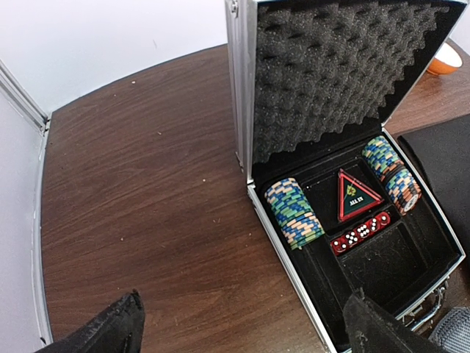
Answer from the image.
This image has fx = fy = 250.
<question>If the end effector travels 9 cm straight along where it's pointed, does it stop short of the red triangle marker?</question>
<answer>yes</answer>
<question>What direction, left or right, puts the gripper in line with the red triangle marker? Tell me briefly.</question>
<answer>Right, I think.</answer>
